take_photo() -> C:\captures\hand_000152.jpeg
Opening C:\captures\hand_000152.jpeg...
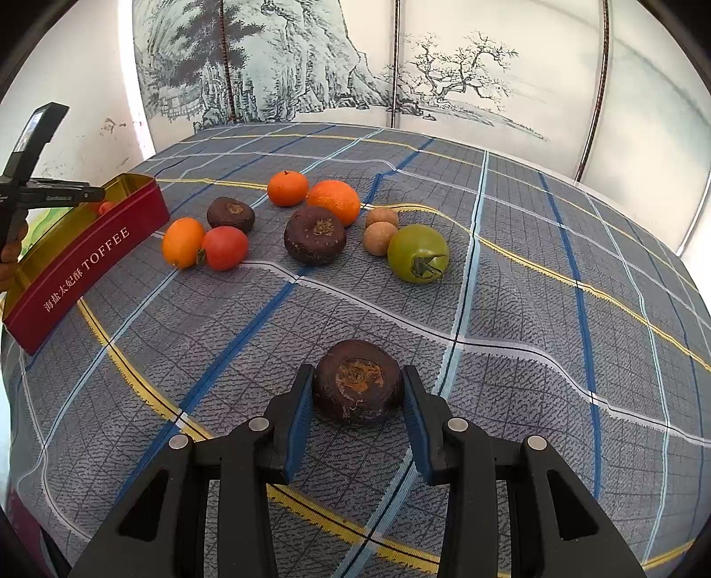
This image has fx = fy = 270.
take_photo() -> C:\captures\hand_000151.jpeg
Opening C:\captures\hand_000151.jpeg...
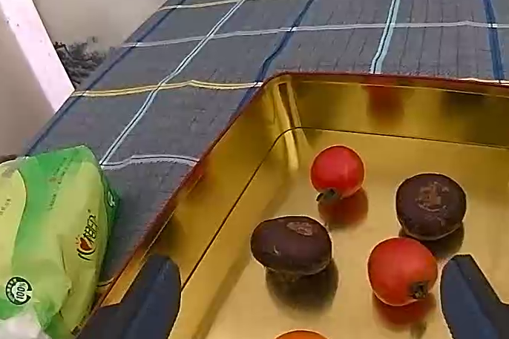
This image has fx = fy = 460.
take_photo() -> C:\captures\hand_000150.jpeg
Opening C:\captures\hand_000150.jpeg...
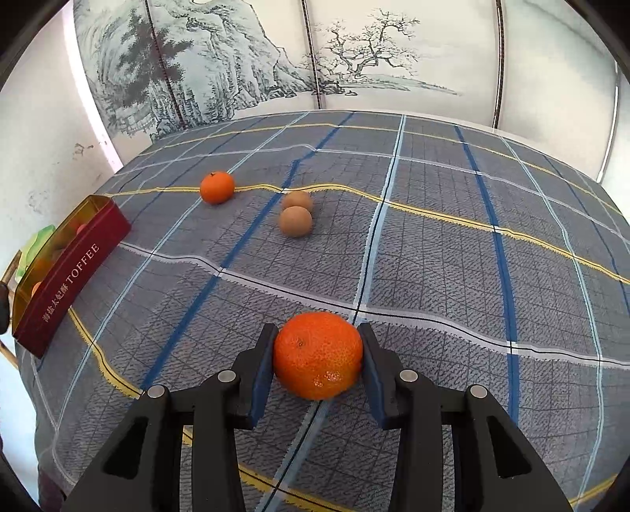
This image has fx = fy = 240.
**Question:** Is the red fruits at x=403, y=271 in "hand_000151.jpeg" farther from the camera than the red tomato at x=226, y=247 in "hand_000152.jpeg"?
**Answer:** Yes

